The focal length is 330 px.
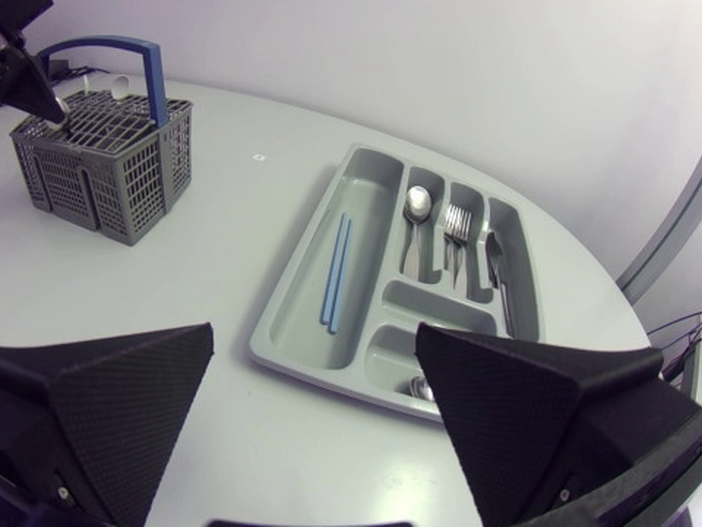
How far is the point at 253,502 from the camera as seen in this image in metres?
0.189

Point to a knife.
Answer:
[493,267]

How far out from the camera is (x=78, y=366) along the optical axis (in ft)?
0.129

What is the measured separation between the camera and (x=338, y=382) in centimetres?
24.5

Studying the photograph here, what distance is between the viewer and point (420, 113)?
650 mm

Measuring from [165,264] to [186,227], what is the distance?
0.203ft

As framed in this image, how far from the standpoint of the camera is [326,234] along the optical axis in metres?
0.399

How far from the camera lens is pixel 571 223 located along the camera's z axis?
2.364 feet

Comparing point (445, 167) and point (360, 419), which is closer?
point (360, 419)

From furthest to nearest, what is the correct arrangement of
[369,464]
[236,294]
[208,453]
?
[236,294], [369,464], [208,453]

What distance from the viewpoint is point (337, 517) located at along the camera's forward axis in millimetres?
196

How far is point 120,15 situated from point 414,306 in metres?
1.025

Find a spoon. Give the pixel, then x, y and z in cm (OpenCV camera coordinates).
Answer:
(419, 207), at (9.8, -7.9, 46.5)

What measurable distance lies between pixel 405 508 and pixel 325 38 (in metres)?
0.761

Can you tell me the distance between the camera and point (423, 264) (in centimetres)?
40.3

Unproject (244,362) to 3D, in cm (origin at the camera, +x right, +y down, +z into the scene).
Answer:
(-9.0, 8.6, 26.8)

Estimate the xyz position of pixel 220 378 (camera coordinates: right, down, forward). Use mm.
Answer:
(-107, 98, 251)

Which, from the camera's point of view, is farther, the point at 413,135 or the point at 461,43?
the point at 413,135

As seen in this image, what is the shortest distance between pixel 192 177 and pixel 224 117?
8.85 inches
